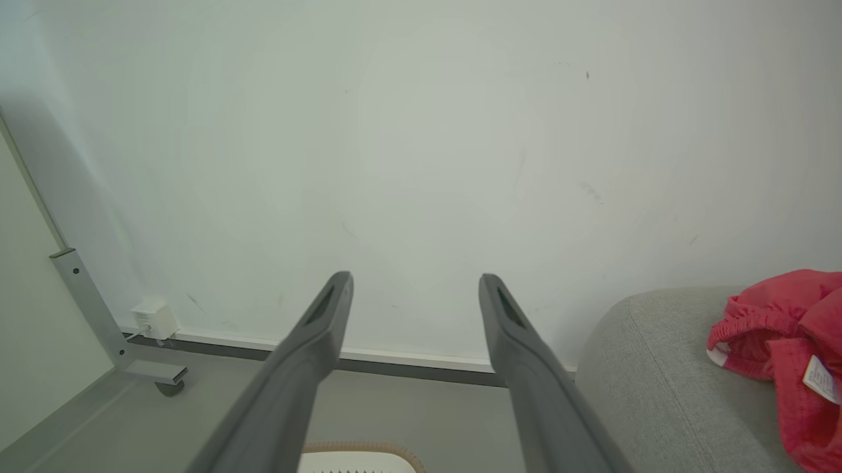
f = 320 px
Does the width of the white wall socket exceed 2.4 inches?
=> Yes
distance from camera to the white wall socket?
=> 30.2 inches
